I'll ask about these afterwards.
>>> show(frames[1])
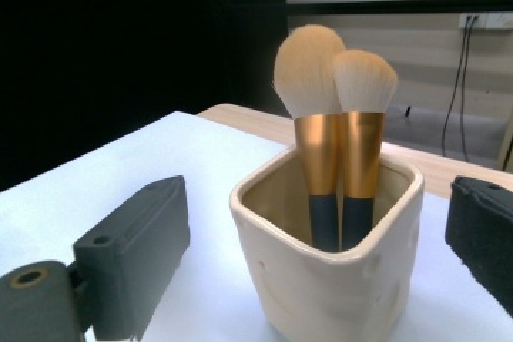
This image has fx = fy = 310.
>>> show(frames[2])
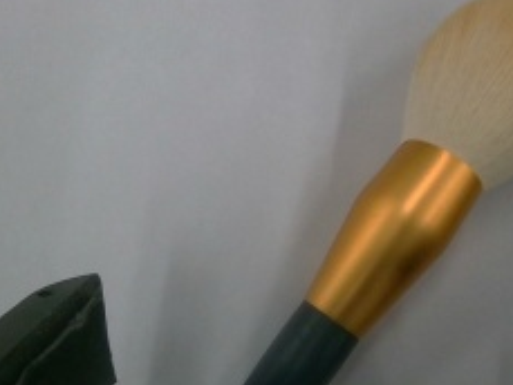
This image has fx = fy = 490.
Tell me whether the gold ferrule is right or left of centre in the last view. Right
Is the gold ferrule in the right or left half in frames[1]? Right
